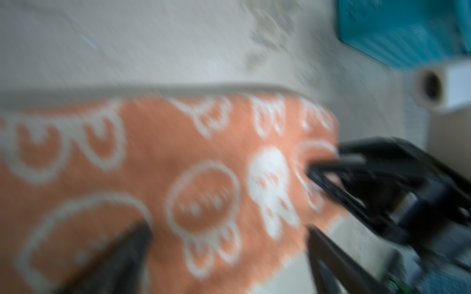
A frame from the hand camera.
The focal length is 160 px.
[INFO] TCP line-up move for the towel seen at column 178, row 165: 2.7 cm left; 3.2 cm up
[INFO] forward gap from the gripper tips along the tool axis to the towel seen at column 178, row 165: 2.0 cm
